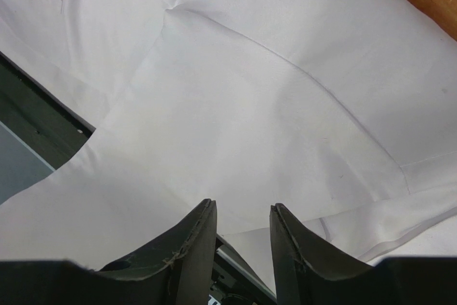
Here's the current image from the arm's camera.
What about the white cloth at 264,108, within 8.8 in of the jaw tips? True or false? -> True
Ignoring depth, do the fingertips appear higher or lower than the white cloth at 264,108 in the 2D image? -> Lower
